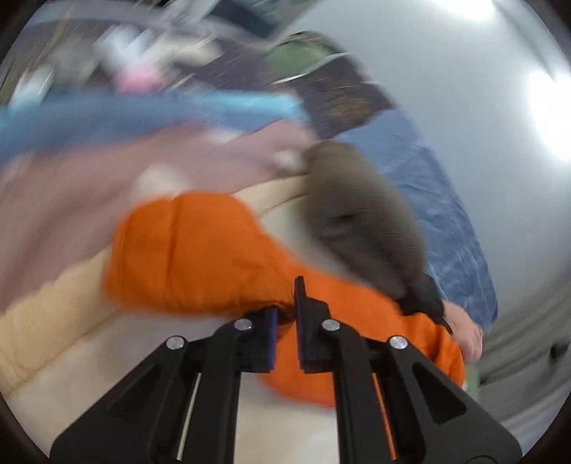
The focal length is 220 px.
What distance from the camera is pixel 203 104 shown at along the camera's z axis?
1.034ft

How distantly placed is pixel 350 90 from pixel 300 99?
0.278 m

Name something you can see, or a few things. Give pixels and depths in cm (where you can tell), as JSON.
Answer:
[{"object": "cream blanket", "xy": [89, 357]}, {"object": "brown fleece garment", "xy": [364, 228], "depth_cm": 32.9}]

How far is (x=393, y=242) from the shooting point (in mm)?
331

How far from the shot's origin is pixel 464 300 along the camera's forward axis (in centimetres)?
90.0

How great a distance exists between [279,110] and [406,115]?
2.800ft

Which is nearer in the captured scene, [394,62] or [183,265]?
[183,265]

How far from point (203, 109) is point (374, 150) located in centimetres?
83.9

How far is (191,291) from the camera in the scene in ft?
0.320

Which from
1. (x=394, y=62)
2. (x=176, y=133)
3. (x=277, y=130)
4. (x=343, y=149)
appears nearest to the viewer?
(x=176, y=133)

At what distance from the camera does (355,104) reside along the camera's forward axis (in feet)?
3.107

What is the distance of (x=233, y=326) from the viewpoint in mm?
77

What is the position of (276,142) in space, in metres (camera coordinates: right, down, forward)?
(-0.020, -0.172, 0.429)

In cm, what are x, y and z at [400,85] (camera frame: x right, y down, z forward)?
(66.1, -81.1, 93.4)

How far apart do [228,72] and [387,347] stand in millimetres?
606

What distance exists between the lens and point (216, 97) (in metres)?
0.352

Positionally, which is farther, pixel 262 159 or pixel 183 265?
pixel 262 159

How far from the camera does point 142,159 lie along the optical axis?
0.201 m
